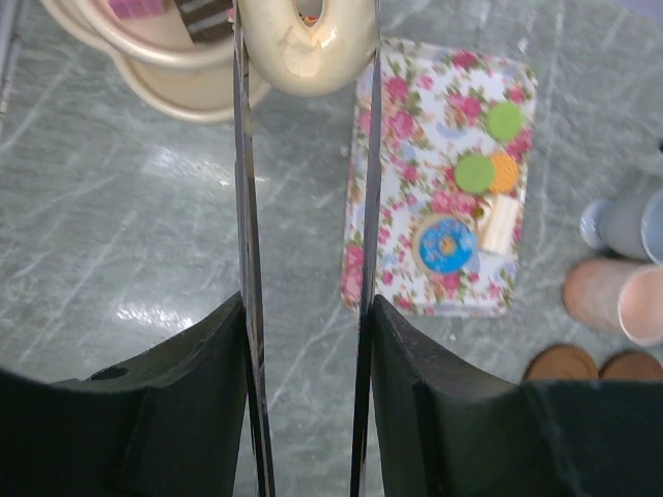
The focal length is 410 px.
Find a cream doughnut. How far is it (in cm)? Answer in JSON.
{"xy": [308, 42], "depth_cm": 16.8}
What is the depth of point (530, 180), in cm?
49.6
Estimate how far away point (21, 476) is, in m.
0.040
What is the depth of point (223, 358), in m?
0.098
